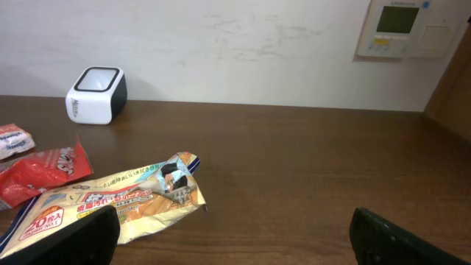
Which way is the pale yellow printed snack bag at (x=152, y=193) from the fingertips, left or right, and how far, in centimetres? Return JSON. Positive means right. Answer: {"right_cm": -9.0}
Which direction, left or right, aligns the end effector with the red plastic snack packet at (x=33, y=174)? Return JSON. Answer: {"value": "left"}
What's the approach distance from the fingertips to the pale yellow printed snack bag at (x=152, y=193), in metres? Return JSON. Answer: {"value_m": 0.140}
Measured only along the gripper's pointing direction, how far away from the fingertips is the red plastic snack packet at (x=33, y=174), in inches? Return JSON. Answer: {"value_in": 6.6}
